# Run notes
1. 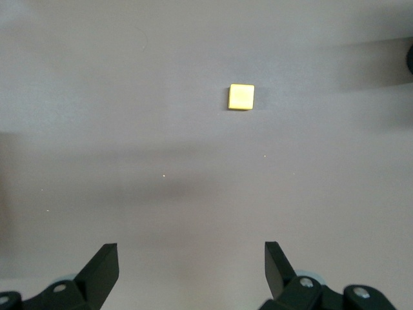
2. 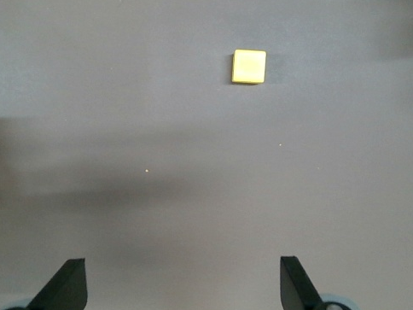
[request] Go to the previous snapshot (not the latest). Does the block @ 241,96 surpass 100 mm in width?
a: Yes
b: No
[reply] b: No
